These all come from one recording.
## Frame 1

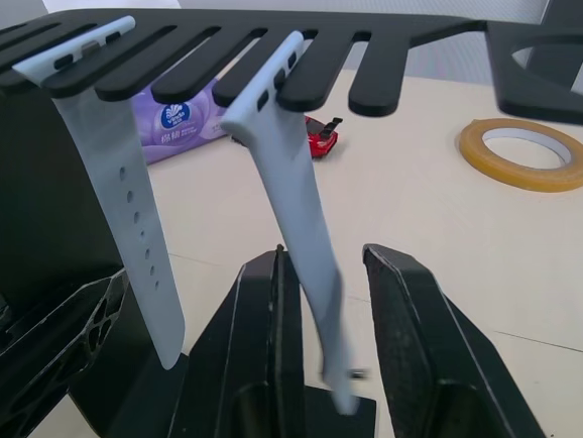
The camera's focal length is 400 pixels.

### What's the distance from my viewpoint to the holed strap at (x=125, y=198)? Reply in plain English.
The camera is separated from the holed strap at (x=125, y=198) by 3.7 inches.

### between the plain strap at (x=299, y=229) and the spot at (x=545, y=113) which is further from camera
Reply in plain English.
Of the pair the plain strap at (x=299, y=229) and the spot at (x=545, y=113), the one farther out is the plain strap at (x=299, y=229).

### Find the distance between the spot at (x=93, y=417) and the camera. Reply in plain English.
The depth of the spot at (x=93, y=417) is 6.1 inches.

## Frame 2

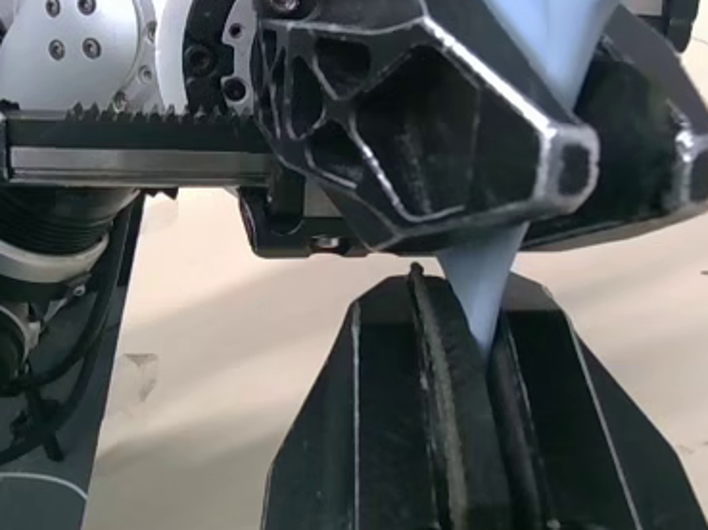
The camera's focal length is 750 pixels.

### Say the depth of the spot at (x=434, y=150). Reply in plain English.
Looking through the camera, the spot at (x=434, y=150) is about 2.7 inches away.

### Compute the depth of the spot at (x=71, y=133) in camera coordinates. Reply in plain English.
Looking through the camera, the spot at (x=71, y=133) is about 4.5 inches away.

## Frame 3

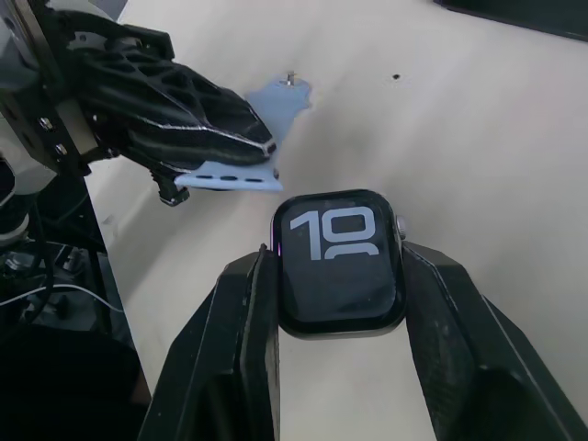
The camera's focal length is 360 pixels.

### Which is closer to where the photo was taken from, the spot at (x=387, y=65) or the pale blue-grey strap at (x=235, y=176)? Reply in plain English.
Between the spot at (x=387, y=65) and the pale blue-grey strap at (x=235, y=176), the one more in the foreground is the pale blue-grey strap at (x=235, y=176).

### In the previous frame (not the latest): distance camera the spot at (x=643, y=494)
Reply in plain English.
The camera sees the spot at (x=643, y=494) at a depth of 2.4 inches.

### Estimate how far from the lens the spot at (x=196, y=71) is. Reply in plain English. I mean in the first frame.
The spot at (x=196, y=71) lies at roughly 2.6 inches from the camera.

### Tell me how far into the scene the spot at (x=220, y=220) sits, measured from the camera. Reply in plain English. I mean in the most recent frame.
The spot at (x=220, y=220) sits 9.1 inches from the camera.

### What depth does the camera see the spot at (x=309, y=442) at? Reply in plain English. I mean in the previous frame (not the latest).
From the lens, the spot at (x=309, y=442) is about 2.6 inches away.

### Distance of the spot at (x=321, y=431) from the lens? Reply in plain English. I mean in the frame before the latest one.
The depth of the spot at (x=321, y=431) is 2.7 inches.

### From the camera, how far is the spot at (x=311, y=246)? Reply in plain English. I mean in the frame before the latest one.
Seen from the camera, the spot at (x=311, y=246) lies at a depth of 4.9 inches.

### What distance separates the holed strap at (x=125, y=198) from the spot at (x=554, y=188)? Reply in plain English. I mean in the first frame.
The holed strap at (x=125, y=198) and the spot at (x=554, y=188) sit about 13.7 inches from each other.

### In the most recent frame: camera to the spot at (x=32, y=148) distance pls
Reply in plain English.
In camera coordinates, the spot at (x=32, y=148) has a depth of 5.3 inches.

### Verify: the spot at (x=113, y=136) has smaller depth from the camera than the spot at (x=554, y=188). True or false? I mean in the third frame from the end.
true

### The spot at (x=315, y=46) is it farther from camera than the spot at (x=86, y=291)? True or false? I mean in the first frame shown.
false

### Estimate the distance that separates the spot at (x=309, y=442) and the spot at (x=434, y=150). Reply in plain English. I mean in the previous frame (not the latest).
The direct distance between the spot at (x=309, y=442) and the spot at (x=434, y=150) works out to 1.1 inches.

